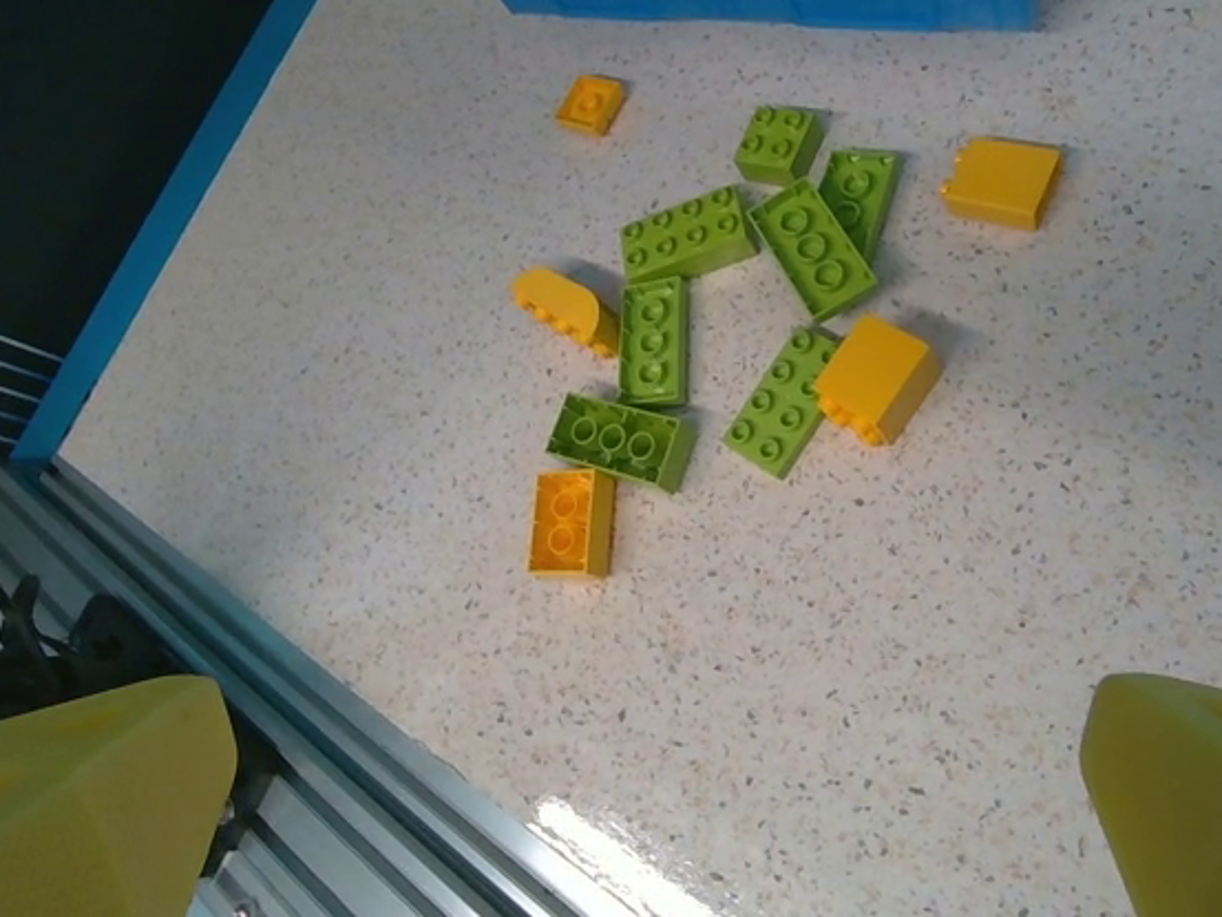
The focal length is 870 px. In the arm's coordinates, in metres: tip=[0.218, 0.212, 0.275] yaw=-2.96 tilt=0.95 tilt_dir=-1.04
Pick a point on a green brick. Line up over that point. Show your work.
Green brick: at (778, 420)
Spot straight below the gripper: (966, 753)
Error right in the picture ≈ -0.057 m
Error up in the picture ≈ 0.134 m
Picture right, in the arm's axes = (cos(yaw), sin(yaw)) = (cos(-2.96), sin(-2.96)) = (-0.984, -0.181)
Picture up, in the arm's axes = (-sin(yaw), cos(yaw)) = (0.181, -0.984)
Move = error right × picture right + error up × picture up = -0.057 × (-0.984, -0.181) + 0.134 × (0.181, -0.984) = (0.080, -0.122) m
New position = tip + move = (0.218, 0.212) + (0.080, -0.122) = (0.298, 0.090) m
Distance to move = √(0.080² + (-0.122)²) = 0.146 m
Lined up to begin with (within 0.02 m)? 0.146 ≥ 0.02, so no
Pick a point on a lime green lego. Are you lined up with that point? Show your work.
Lime green lego: at (655, 306)
Spot straight below the gripper: (966, 753)
Error right in the picture ≈ -0.116 m
Error up in the picture ≈ 0.206 m
Picture right, in the arm's axes = (cos(yaw), sin(yaw)) = (cos(-2.96), sin(-2.96)) = (-0.984, -0.181)
Picture up, in the arm's axes = (-sin(yaw), cos(yaw)) = (0.181, -0.984)
Move = error right × picture right + error up × picture up = -0.116 × (-0.984, -0.181) + 0.206 × (0.181, -0.984) = (0.151, -0.182) m
New position = tip + move = (0.218, 0.212) + (0.151, -0.182) = (0.369, 0.030) m
Distance to move = √(0.151² + (-0.182)²) = 0.236 m
Lined up (within 0.02 m)? 0.236 ≥ 0.02, so no
